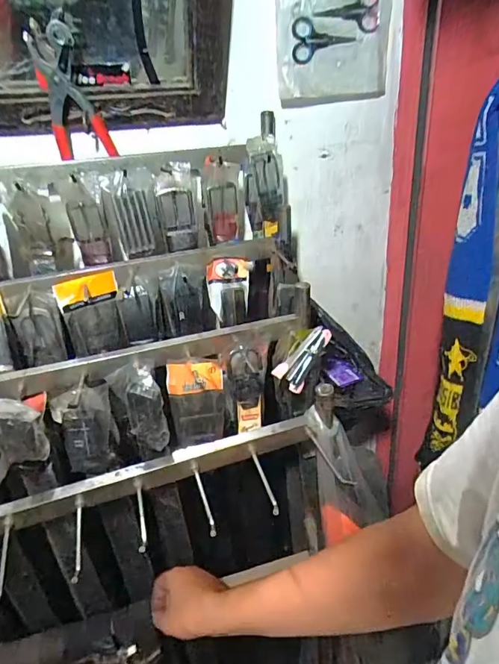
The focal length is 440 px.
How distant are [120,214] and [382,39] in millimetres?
532

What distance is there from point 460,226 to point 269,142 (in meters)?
0.306

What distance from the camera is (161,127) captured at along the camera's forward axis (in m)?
0.699

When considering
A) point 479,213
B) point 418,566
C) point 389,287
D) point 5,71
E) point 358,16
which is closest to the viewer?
point 418,566

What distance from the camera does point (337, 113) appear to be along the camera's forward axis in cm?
75.7

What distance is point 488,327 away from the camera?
58.4 cm

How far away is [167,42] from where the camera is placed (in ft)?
3.979

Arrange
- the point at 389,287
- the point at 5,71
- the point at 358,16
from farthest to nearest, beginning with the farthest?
1. the point at 389,287
2. the point at 358,16
3. the point at 5,71

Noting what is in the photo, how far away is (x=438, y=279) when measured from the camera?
0.944 meters

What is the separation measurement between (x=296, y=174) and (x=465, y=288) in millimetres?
374

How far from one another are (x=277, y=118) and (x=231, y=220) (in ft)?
0.635

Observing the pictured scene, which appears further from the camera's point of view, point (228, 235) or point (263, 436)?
point (228, 235)

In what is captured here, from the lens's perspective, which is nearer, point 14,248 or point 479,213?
point 479,213

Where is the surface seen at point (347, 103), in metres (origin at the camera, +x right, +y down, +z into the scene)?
(0.170, -0.395, 0.754)

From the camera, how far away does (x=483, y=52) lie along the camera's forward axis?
80.0 cm

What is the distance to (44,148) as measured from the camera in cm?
67.9

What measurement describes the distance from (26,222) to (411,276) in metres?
0.738

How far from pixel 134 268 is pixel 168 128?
0.830 ft

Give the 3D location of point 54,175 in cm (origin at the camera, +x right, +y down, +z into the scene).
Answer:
(-30.2, -24.3, 67.8)

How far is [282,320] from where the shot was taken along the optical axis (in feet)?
2.042

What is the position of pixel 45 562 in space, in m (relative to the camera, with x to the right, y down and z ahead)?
(-0.295, 0.336, 0.634)

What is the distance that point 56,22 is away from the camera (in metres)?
0.565

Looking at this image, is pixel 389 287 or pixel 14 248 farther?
pixel 389 287
